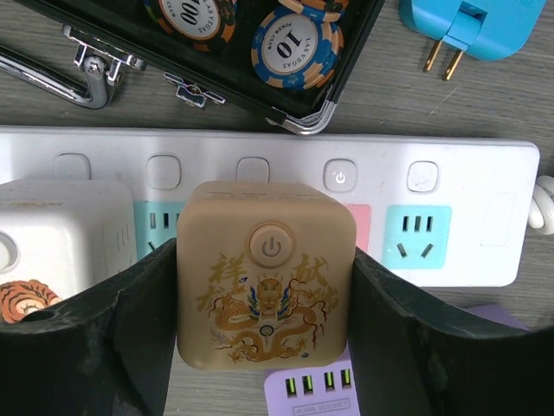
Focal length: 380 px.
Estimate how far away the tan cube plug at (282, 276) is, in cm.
11.8
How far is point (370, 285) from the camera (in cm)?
10.4
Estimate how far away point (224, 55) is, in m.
0.168
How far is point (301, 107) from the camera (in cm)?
16.6
